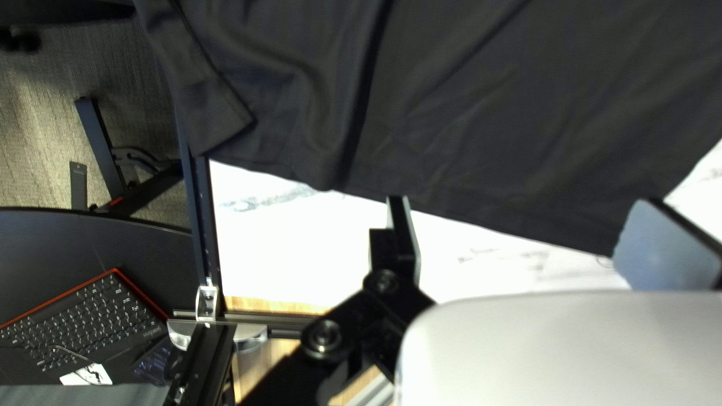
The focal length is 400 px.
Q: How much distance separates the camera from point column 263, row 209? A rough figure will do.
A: 35 cm.
